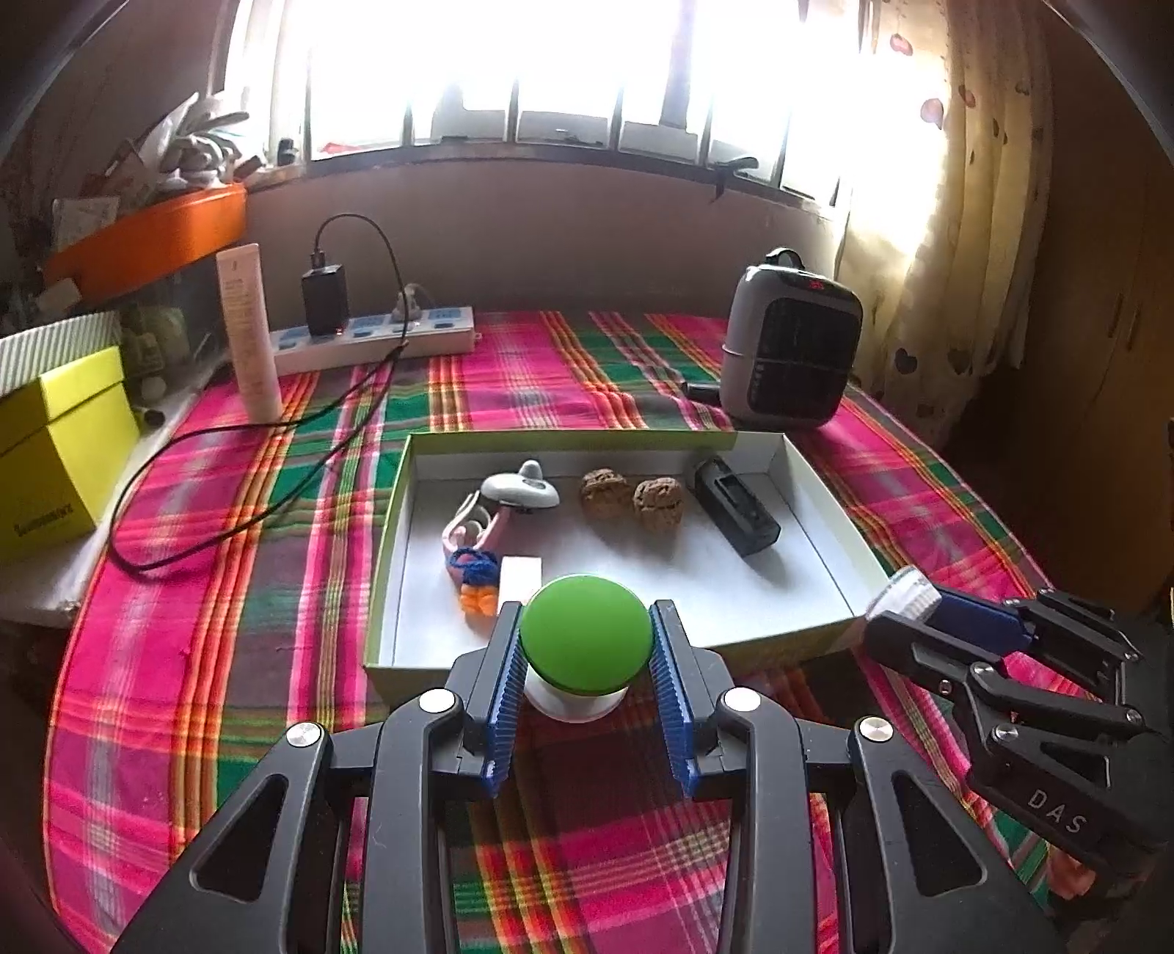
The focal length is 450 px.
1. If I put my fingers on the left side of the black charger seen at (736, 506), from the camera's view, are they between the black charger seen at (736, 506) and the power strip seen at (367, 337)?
yes
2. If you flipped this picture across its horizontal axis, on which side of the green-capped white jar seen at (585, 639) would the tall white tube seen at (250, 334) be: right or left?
left
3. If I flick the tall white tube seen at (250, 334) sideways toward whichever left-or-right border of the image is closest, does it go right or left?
left
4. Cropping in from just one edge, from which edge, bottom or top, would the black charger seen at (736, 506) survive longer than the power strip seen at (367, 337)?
top
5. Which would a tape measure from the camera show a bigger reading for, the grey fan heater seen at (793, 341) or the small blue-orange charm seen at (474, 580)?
the grey fan heater
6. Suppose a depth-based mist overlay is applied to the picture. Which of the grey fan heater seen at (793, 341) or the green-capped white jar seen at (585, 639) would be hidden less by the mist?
the green-capped white jar
